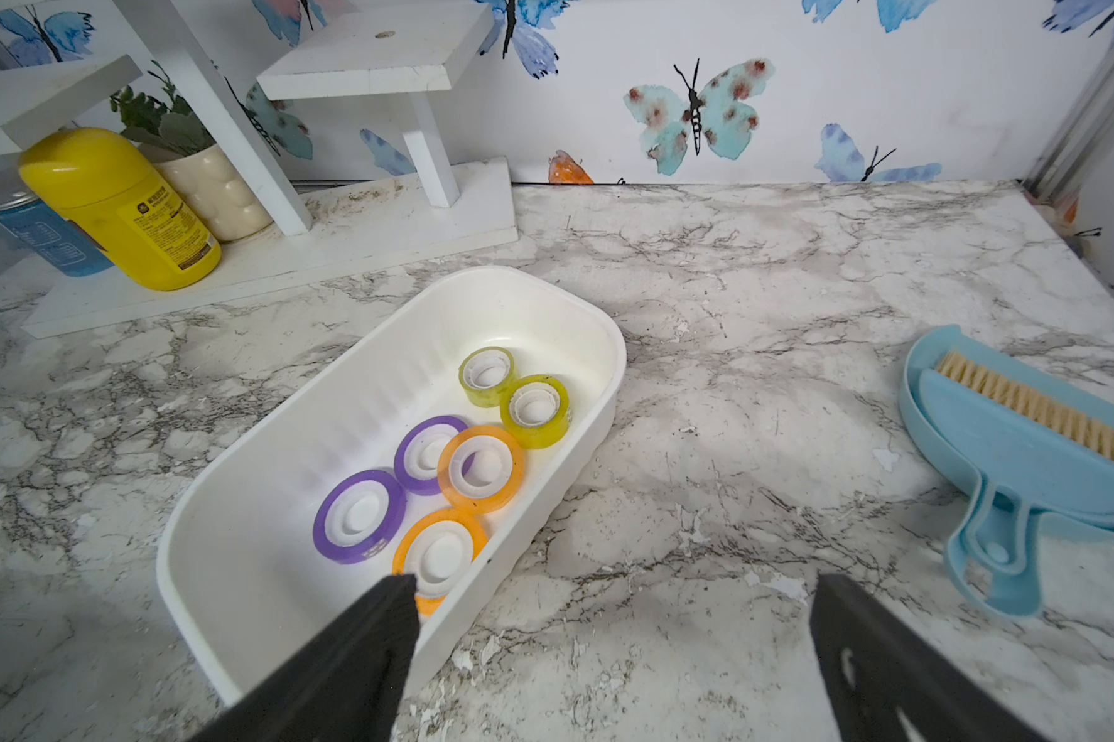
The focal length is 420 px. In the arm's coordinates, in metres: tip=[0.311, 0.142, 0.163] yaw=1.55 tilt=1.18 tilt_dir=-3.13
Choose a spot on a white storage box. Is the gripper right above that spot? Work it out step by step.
White storage box: at (362, 375)
Going straight down, the gripper lands at: (627, 688)
Gap right in the image ≈ -0.169 m
Gap up in the image ≈ 0.153 m
Image right, in the arm's axes = (cos(yaw), sin(yaw)) = (cos(1.55), sin(1.55)) = (0.021, 1.000)
Image up, in the arm's axes = (-sin(yaw), cos(yaw)) = (-1.000, 0.021)
Move = gap right × image right + gap up × image up = -0.169 × (0.021, 1.000) + 0.153 × (-1.000, 0.021) = (-0.157, -0.166) m
New position = tip + move = (0.311, 0.142) + (-0.157, -0.166) = (0.154, -0.024) m
Length of the move = √((-0.157)² + (-0.166)²) = 0.228 m
Lined up (within 0.02 m)? 0.228 ≥ 0.02, so no
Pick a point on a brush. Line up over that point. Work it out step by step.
Brush: at (1040, 459)
Going straight down, the gripper lands at: (627, 688)
Gap right in the image ≈ 0.242 m
Gap up in the image ≈ 0.098 m
Image right, in the arm's axes = (cos(yaw), sin(yaw)) = (cos(1.55), sin(1.55)) = (0.021, 1.000)
Image up, in the arm's axes = (-sin(yaw), cos(yaw)) = (-1.000, 0.021)
Move = gap right × image right + gap up × image up = 0.242 × (0.021, 1.000) + 0.098 × (-1.000, 0.021) = (-0.093, 0.244) m
New position = tip + move = (0.311, 0.142) + (-0.093, 0.244) = (0.218, 0.386) m
Length of the move = √((-0.093)² + 0.244²) = 0.261 m
Lined up before moving (within 0.02 m)? 0.261 ≥ 0.02, so no
